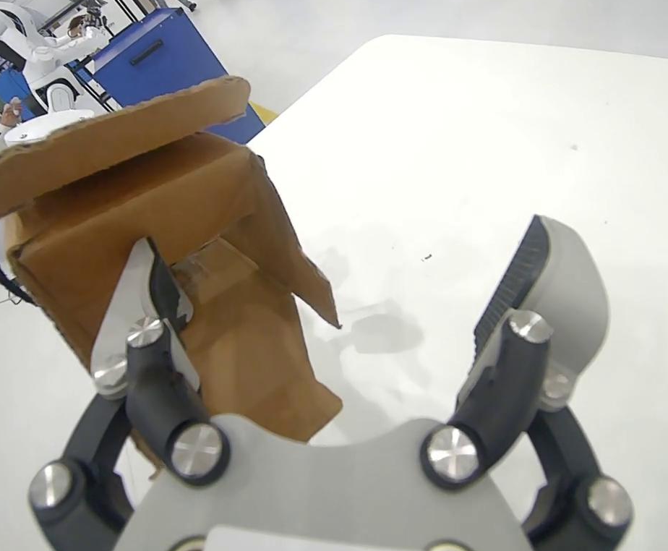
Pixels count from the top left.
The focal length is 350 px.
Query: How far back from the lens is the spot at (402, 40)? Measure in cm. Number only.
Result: 64.4
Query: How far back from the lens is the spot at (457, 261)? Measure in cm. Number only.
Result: 36.7
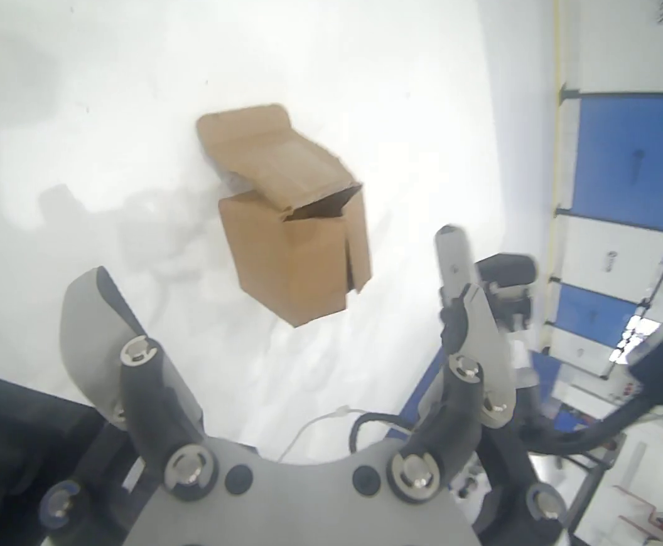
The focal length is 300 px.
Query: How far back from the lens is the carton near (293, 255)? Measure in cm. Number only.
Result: 17.9
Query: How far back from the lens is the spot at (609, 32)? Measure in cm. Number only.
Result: 211.4
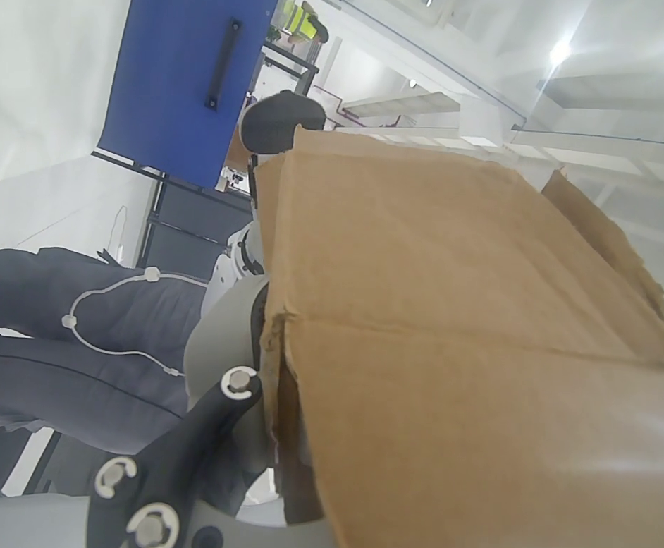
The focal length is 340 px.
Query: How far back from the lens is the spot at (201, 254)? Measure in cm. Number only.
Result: 417.0
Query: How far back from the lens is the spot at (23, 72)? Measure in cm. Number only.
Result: 26.3
